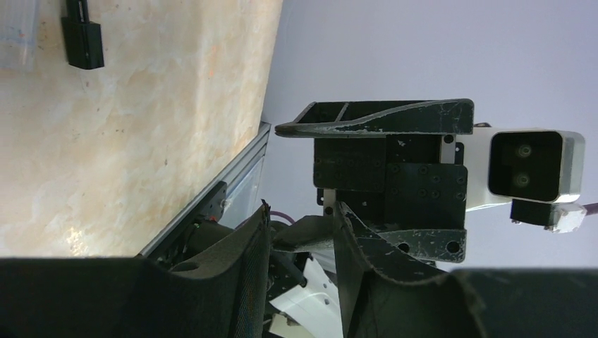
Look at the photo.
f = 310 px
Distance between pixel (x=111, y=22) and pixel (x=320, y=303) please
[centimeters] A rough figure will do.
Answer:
around 33 centimetres
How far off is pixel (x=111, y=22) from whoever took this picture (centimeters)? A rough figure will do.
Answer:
around 18 centimetres
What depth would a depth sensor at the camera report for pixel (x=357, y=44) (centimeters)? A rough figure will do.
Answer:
around 53 centimetres
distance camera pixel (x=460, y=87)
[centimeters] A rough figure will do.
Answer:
around 52 centimetres
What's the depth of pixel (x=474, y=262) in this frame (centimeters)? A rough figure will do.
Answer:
around 65 centimetres
